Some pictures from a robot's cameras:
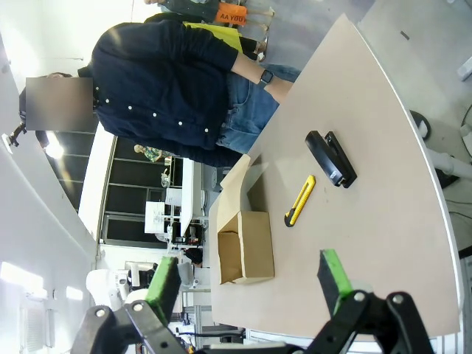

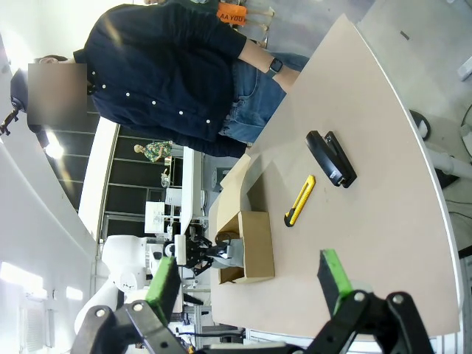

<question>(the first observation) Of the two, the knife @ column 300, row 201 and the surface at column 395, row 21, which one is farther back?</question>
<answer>the surface at column 395, row 21</answer>
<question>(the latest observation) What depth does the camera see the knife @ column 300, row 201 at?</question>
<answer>0.57 m</answer>
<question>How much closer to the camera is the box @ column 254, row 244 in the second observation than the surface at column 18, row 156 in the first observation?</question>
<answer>1.30 m</answer>
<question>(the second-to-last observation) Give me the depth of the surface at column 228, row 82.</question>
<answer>0.85 m</answer>
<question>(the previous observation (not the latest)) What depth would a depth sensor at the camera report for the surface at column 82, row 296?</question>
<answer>4.26 m</answer>
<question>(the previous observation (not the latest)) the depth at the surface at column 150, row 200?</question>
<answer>6.59 m</answer>
